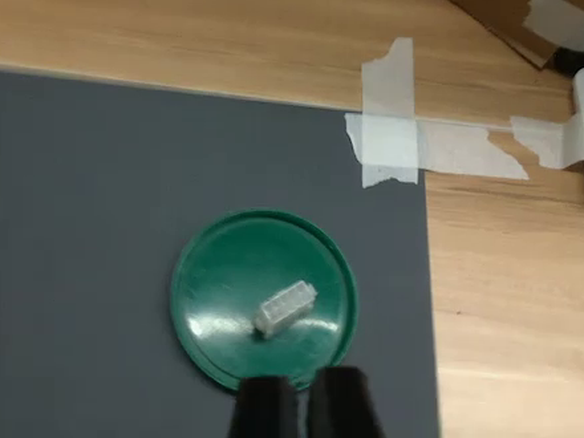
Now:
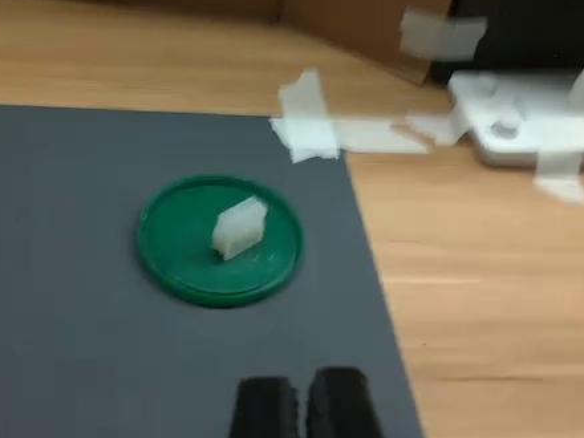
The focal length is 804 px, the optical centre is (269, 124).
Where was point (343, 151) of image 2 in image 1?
[424, 173]
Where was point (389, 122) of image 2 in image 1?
[488, 129]
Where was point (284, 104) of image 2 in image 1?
[365, 92]
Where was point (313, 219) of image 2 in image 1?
[374, 276]
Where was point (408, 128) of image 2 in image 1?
[510, 137]
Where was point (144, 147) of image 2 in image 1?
[195, 152]
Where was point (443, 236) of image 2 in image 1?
[521, 312]
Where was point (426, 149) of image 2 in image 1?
[527, 173]
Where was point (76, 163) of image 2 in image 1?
[117, 173]
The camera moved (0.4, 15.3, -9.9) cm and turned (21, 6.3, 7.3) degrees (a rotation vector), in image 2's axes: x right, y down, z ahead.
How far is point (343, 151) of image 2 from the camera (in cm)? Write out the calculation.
Match in image 1: (424, 173)
Lens distortion: small
Without the rotation = (424, 173) rotated by (-21, -6.3, -7.3) degrees = (368, 469)
Disparity in y = 469 - 151 = 318 px
Pixels from centre = 469 - 124 = 345 px
Depth = (focal length * move down - pixels from centre * move ahead) / disparity = (804 * 15.3 - 345 * (-9.9)) / 318 = (12301.2 - (-3415.5)) / 318 = 15716.7 / 318 = 49.4 cm
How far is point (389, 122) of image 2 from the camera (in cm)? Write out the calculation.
Match in image 1: (488, 129)
Lens distortion: small
Without the rotation = (488, 129) rotated by (-21, -6.3, -7.3) degrees = (424, 409)
Disparity in y = 409 - 122 = 287 px
Pixels from centre = 409 - 124 = 285 px
Depth = (focal length * move down - pixels from centre * move ahead) / disparity = (804 * 15.3 - 285 * (-9.9)) / 287 = (12301.2 - (-2821.5)) / 287 = 15122.7 / 287 = 52.7 cm
